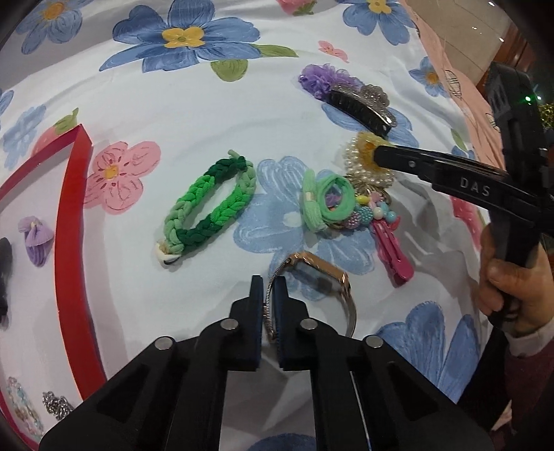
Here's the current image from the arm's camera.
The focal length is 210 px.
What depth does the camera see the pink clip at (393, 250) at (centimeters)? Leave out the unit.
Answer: 14
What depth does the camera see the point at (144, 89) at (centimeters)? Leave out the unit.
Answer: 18
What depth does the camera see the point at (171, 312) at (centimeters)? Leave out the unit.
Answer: 11
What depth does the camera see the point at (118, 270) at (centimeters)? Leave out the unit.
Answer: 11
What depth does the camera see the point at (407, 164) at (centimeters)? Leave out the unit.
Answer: 14
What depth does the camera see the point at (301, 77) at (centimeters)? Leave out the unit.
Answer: 24
